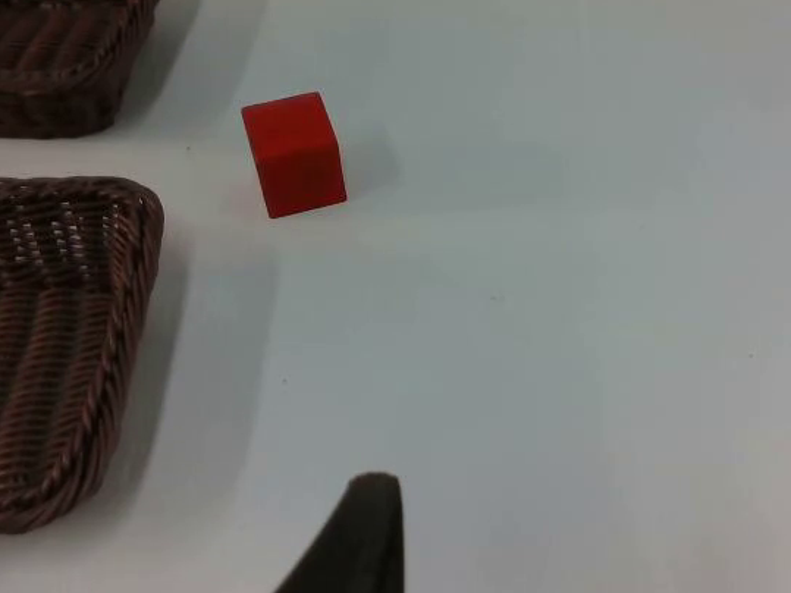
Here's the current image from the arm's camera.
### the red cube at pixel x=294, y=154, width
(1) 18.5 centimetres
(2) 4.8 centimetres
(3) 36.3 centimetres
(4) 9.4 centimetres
2

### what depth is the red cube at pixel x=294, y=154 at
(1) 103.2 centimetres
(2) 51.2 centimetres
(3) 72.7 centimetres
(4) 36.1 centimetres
2

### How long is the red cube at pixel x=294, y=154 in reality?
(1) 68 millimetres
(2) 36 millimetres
1

